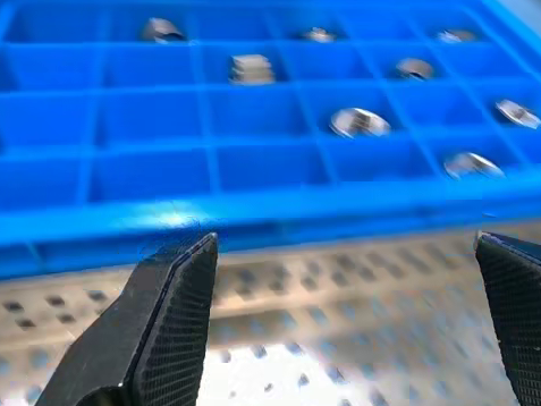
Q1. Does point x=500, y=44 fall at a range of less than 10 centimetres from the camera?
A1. no

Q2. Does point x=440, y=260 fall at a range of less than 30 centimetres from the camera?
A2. yes

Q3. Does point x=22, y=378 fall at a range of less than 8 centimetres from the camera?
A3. no

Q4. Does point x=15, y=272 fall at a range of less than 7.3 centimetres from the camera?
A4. no

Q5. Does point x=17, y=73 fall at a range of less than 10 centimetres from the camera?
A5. no

